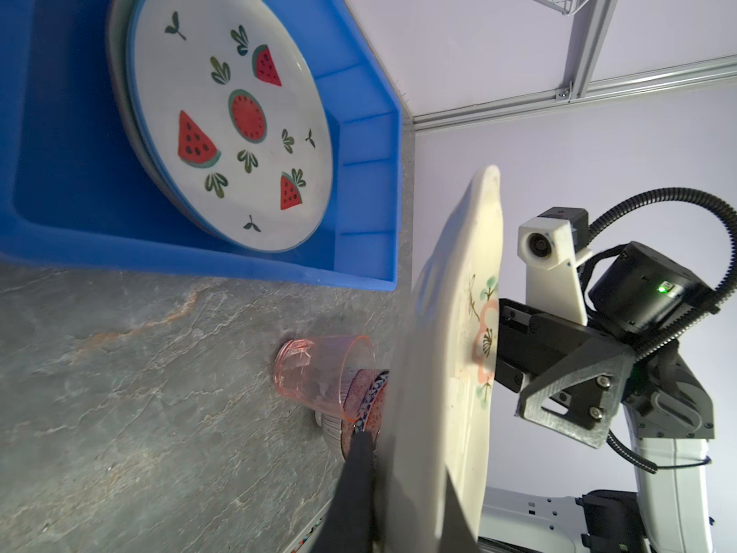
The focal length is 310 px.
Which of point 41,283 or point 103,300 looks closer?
point 41,283

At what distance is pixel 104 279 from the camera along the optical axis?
0.698ft

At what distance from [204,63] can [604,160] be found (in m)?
0.791

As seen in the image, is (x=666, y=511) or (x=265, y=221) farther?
(x=666, y=511)

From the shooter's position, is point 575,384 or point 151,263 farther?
point 575,384

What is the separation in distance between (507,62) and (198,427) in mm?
786

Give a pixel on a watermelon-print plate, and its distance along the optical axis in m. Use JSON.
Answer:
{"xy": [236, 125], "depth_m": 0.259}

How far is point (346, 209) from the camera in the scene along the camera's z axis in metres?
0.449

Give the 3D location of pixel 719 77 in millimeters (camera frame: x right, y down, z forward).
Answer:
(713, -378, 578)

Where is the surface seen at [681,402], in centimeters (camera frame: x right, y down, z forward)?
(27.0, 10.1, 25.1)

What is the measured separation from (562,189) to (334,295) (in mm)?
597

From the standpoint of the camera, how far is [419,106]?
31.45 inches

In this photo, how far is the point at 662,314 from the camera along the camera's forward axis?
0.774 ft

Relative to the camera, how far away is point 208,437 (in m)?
0.283

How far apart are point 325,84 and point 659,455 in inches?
20.37

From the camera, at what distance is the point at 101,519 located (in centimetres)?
21.5

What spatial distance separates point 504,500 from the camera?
0.449m

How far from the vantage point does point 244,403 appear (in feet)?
1.040
